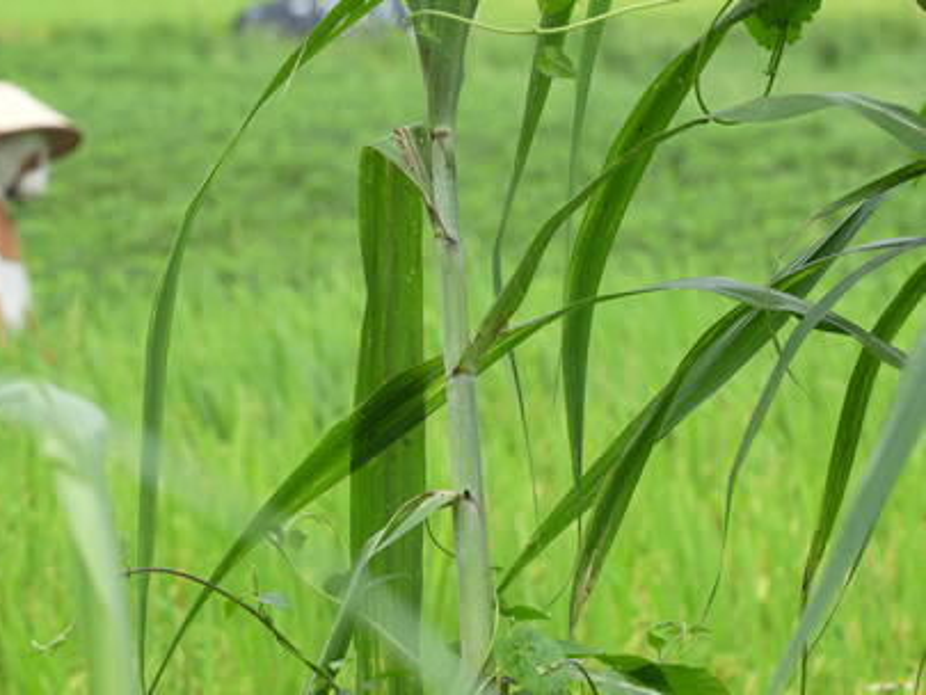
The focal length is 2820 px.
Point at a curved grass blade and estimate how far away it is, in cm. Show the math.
Position in the image: (426, 401)
Opposite edges: (158, 668), (783, 291)
Size in pixels = √((783 - 158)² + (668 - 291)²) = 730 px
Physical size ≈ 51.6 cm
Distance from the camera = focal length × physical size / size in pixels = 2820 × 51.6 / 730 = 199.3 cm
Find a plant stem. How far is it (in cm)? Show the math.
Position in the image: (460, 419)
Opposite edges: (437, 126), (479, 675)
Size in pixels = √((479 - 437)² + (675 - 126)²) = 551 px
Physical size ≈ 36.9 cm
Distance from the camera = focal length × physical size / size in pixels = 2820 × 36.9 / 551 = 188.9 cm
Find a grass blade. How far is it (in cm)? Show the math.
Position in the image: (696, 380)
Opposite edges: (499, 590), (879, 197)
Size in pixels = √((879 - 499)² + (590 - 197)²) = 547 px
Physical size ≈ 38.8 cm
Distance from the camera = focal length × physical size / size in pixels = 2820 × 38.8 / 547 = 200.0 cm
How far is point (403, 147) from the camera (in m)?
1.916
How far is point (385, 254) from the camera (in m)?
2.053
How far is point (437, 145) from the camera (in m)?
1.903
